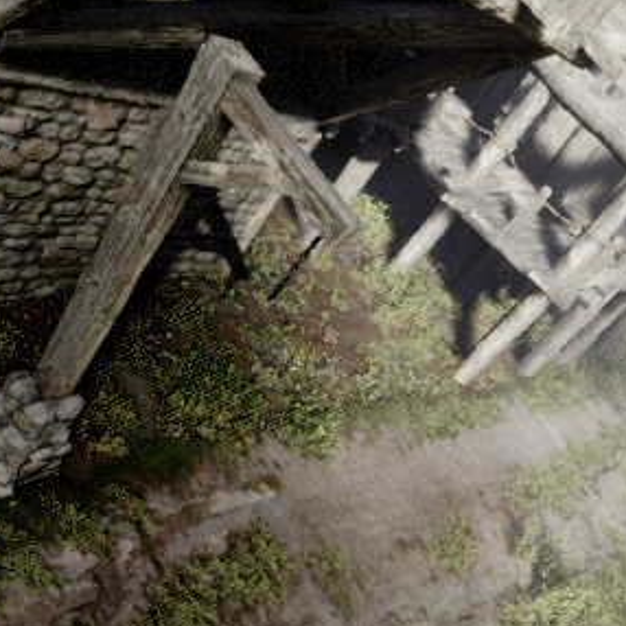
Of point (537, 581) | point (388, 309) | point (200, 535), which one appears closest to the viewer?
point (200, 535)

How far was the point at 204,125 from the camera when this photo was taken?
507 cm

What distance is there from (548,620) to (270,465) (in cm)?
494

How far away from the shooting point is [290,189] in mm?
4771

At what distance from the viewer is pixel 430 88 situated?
8.87 meters

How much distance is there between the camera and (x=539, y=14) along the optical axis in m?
6.39

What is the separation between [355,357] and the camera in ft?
39.2

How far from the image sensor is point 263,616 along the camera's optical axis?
7.29 m

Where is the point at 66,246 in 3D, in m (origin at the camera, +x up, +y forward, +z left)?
(0.70, 8.76, 2.93)

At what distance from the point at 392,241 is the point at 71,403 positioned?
9.91 m

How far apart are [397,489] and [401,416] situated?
1.60 metres

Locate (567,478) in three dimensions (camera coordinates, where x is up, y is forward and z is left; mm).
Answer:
(-3129, 12703, -4788)

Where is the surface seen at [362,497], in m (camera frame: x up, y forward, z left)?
(-2.59, 9.38, -0.69)

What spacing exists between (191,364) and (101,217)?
2.05m

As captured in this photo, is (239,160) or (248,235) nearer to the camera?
(239,160)

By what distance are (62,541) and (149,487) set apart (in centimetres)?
130

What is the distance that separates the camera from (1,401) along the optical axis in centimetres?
674

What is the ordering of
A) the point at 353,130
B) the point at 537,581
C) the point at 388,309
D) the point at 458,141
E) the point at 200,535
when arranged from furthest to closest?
the point at 458,141, the point at 388,309, the point at 353,130, the point at 537,581, the point at 200,535

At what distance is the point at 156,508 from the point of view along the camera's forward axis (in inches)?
298

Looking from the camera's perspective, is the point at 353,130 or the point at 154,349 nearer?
the point at 154,349

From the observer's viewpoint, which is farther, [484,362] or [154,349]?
[484,362]

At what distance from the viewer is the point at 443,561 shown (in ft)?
30.5

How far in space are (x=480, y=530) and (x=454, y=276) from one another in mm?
6930
